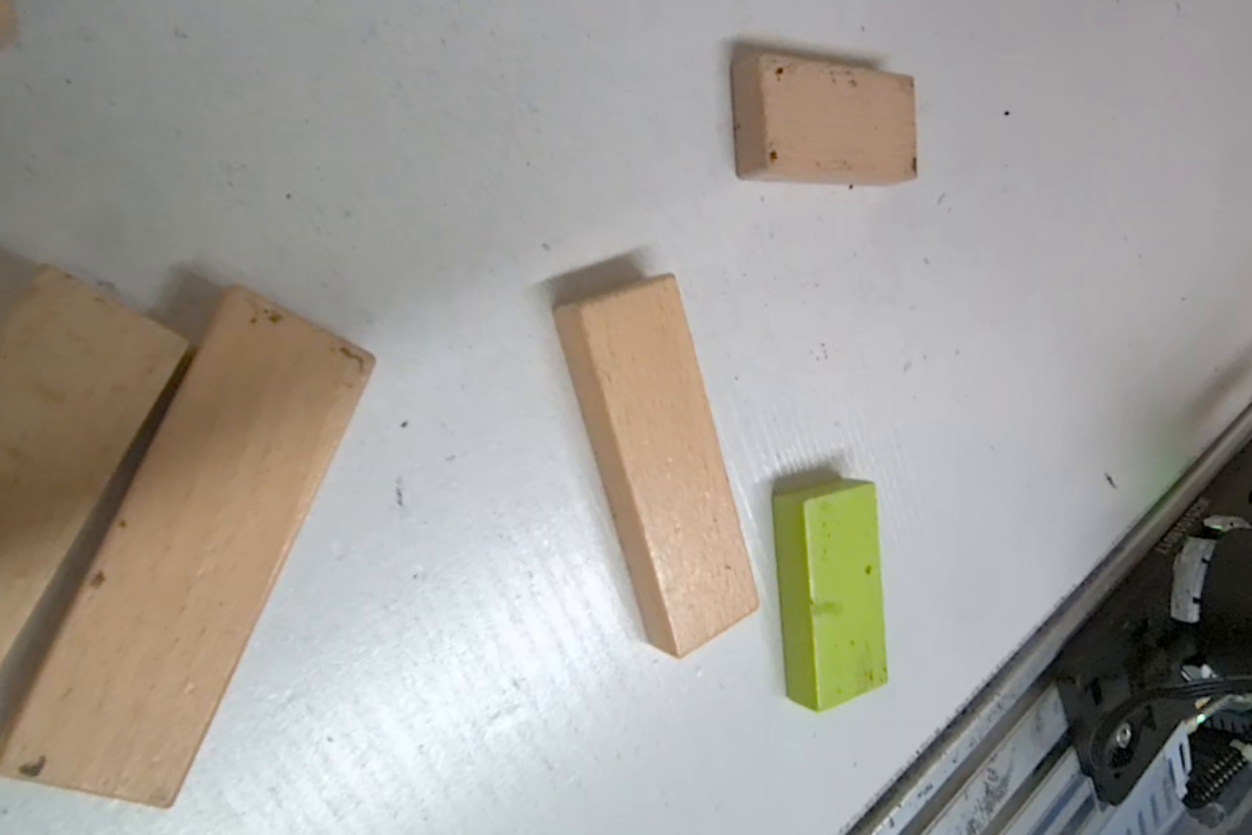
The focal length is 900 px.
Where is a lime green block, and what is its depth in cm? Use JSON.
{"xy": [825, 515], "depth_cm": 25.8}
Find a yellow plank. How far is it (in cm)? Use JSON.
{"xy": [107, 729], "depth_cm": 15.9}
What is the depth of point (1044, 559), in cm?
34.1
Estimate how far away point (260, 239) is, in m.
0.181
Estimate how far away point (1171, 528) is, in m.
0.391
